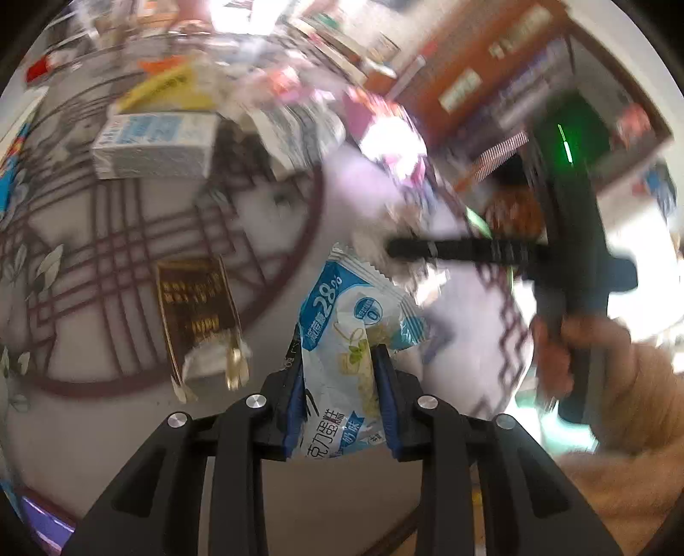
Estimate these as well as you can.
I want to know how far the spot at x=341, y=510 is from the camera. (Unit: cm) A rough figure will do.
14 cm

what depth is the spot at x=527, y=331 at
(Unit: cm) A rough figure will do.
36 cm

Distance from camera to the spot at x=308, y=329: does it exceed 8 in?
No

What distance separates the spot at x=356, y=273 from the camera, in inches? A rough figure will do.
4 in

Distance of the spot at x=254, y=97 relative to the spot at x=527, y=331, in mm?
495 mm

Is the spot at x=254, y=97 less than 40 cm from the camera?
Yes

